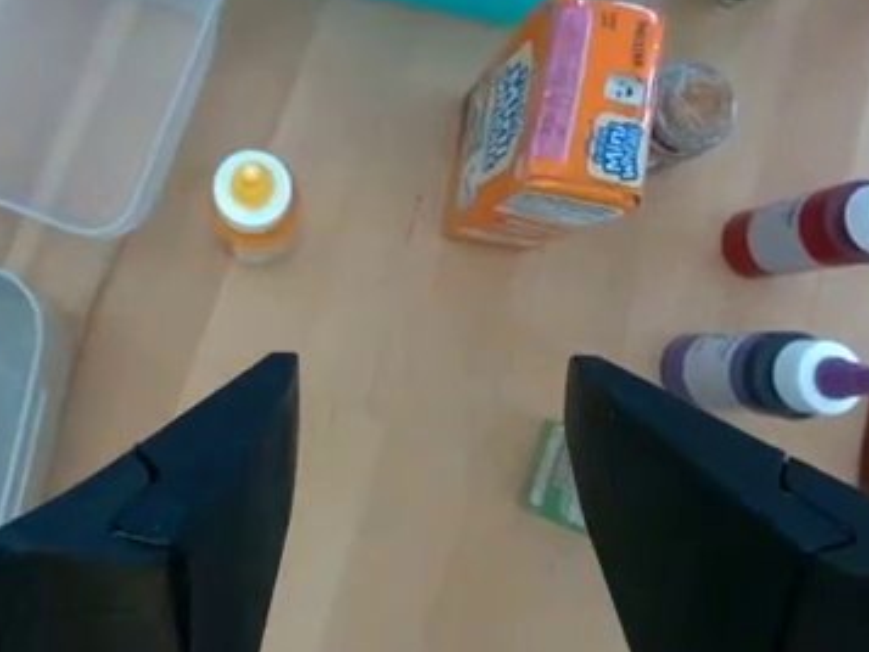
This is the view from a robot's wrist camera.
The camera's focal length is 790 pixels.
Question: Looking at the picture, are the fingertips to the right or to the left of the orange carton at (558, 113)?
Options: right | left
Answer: left

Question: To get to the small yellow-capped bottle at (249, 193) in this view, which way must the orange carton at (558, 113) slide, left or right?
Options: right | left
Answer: left

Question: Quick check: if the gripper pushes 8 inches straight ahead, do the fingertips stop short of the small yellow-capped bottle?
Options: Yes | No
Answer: No

